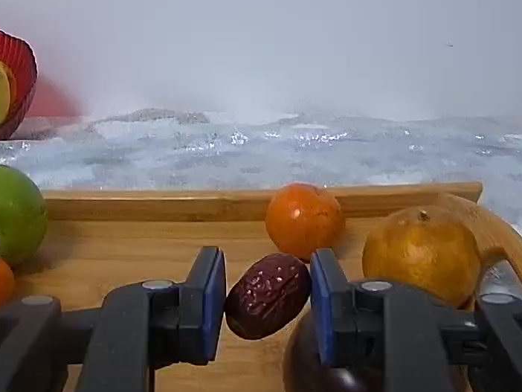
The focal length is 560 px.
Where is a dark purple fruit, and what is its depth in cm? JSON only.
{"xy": [268, 297], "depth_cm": 12.4}
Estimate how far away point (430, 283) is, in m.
0.216
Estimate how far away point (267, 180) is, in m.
0.415
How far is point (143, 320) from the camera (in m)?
0.083
